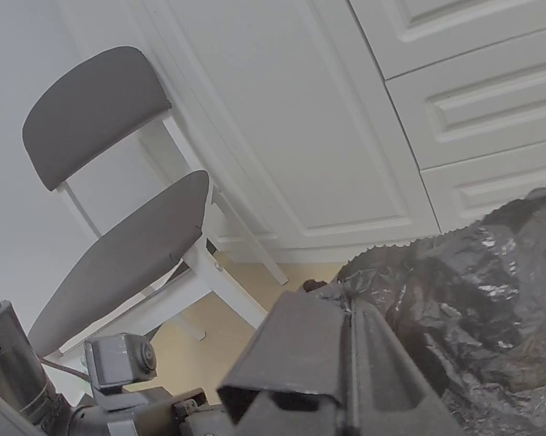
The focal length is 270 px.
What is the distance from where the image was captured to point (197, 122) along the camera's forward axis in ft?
2.11

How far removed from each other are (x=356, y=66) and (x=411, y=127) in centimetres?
14.0

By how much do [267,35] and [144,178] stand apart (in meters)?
0.69

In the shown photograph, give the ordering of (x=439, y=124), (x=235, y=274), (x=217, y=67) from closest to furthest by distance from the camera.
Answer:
(x=439, y=124) < (x=217, y=67) < (x=235, y=274)

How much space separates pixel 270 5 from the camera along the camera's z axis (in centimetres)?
36.6

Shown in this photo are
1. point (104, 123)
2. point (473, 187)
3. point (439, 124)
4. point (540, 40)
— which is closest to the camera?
point (540, 40)

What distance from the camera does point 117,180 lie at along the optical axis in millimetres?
890

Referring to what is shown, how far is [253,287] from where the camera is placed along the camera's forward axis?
93.7 cm

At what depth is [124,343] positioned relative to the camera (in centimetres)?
15.1

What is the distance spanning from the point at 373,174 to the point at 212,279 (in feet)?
1.14

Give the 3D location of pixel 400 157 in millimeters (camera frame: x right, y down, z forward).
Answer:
(228, -106, 448)

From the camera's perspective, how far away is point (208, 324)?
3.029 ft

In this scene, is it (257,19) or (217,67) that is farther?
(217,67)

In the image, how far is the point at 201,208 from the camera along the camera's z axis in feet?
1.40

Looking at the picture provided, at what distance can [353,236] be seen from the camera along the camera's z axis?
660 millimetres

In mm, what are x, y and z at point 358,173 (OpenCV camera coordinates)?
(169, -87, 520)

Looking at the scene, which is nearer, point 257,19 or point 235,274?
point 257,19

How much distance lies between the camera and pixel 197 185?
21.03 inches

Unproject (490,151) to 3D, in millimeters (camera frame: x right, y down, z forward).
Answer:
(359, -99, 350)

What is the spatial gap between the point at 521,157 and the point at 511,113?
0.289ft

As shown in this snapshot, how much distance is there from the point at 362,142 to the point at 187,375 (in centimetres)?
81.7

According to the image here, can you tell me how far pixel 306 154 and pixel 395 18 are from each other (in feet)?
1.03

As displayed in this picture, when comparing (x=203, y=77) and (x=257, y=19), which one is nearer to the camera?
(x=257, y=19)
